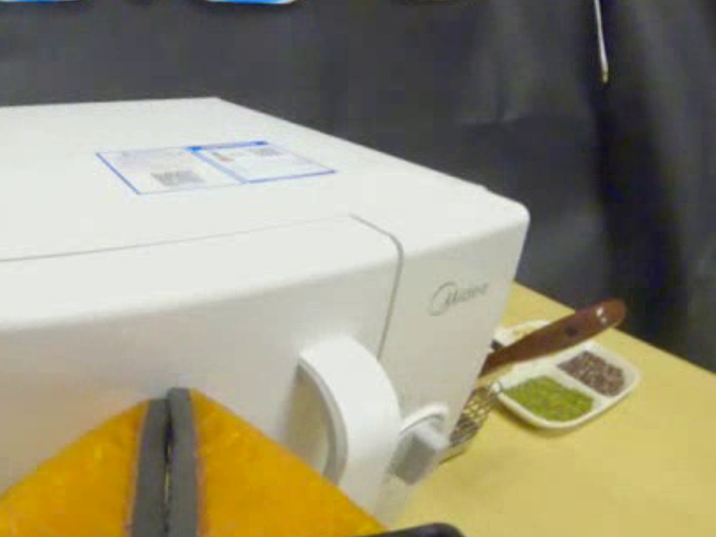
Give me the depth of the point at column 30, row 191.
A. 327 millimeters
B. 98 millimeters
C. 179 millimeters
C

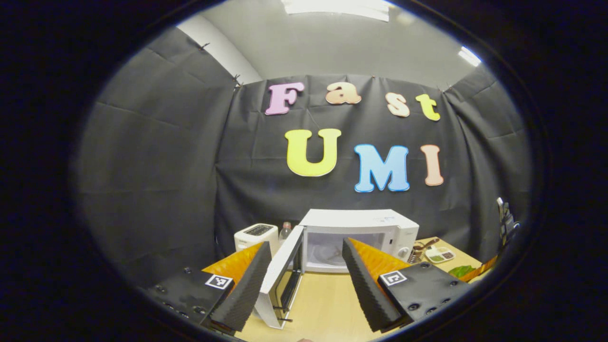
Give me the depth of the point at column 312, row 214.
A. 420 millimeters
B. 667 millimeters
B

